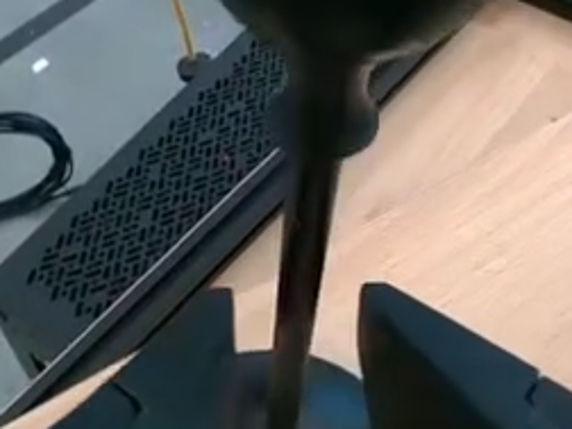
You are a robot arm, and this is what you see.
Pixel (352, 76) has a depth from the camera of 0.073 metres.
As for pixel (314, 80) and pixel (414, 223), the farther away is pixel (414, 223).
The distance from the camera to pixel (430, 107) is 0.442 metres.
The distance between the camera and pixel (78, 411) comes out to 0.068 metres.
